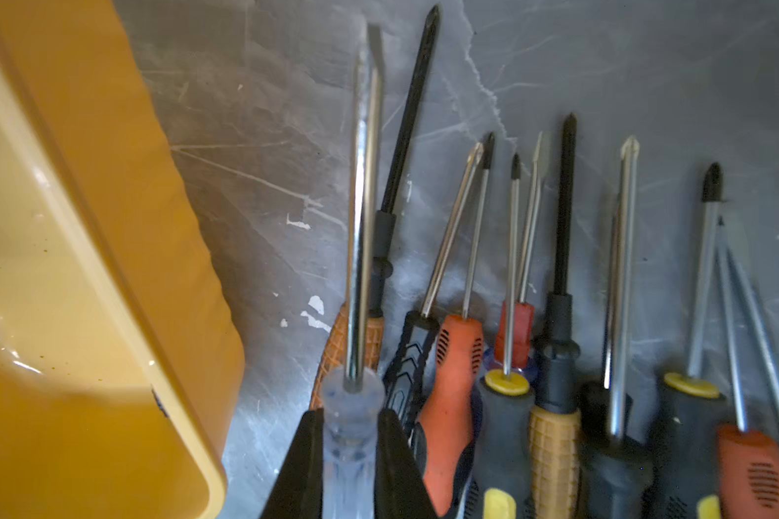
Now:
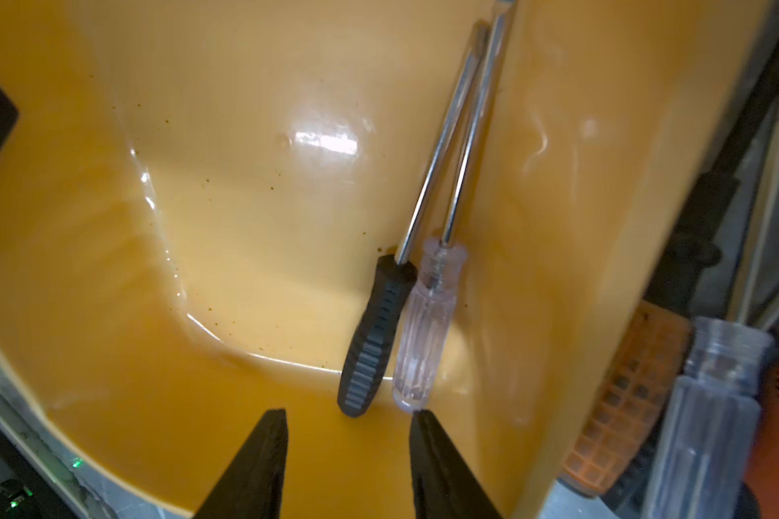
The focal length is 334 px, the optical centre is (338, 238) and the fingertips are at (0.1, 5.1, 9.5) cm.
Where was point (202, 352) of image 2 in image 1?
[44, 395]
